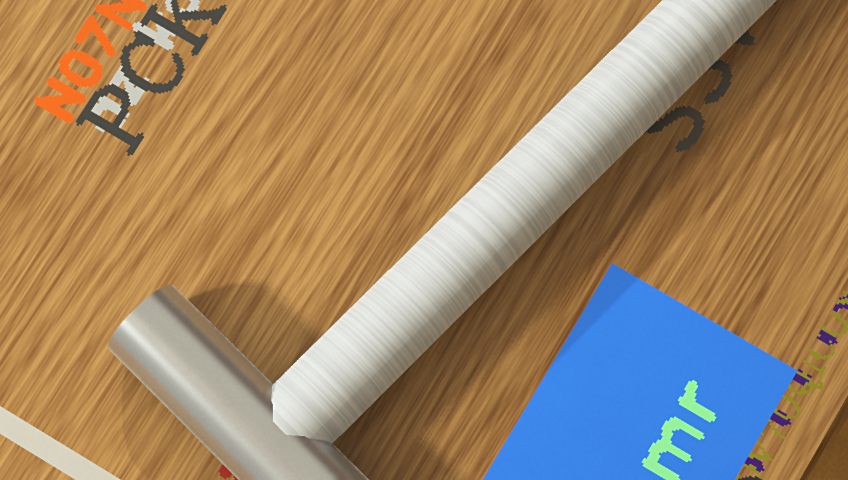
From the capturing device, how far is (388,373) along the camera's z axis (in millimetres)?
704

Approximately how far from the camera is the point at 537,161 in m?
0.71

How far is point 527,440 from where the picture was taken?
719mm

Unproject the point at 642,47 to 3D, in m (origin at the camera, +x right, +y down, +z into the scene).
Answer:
(0.065, -0.058, 0.719)

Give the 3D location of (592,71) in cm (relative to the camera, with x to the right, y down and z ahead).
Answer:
(5.1, -5.1, 72.4)

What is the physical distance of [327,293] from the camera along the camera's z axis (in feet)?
2.39

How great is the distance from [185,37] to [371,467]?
0.15 metres

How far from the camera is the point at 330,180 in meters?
0.74

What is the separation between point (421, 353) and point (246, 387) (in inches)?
2.09

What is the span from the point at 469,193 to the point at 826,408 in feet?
0.41

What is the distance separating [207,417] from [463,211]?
9.7cm

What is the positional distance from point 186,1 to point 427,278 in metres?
0.12

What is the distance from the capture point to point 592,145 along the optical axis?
71.4cm

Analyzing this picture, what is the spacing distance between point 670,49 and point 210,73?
0.14 meters

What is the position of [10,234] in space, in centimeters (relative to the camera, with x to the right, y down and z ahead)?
(-12.6, -0.2, 73.4)

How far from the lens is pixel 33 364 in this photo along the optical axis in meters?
0.72

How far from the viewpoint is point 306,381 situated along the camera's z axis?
2.292 ft

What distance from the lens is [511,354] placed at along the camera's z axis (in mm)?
725
